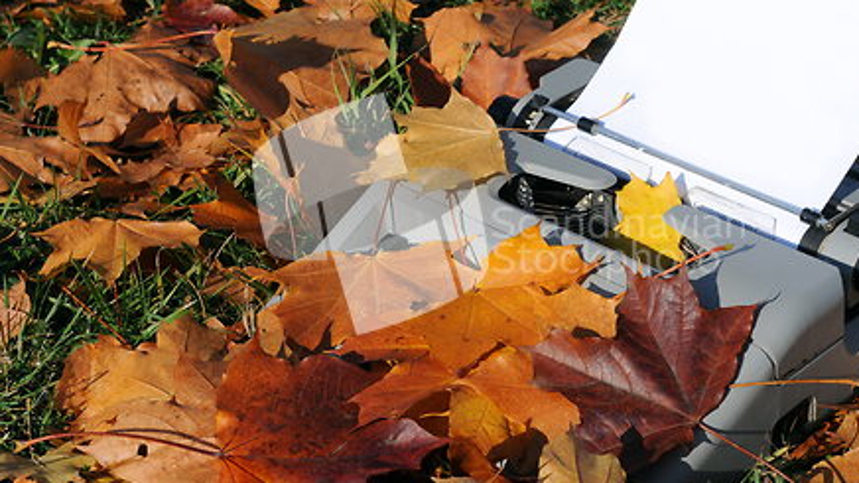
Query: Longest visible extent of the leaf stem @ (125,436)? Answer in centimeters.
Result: 11
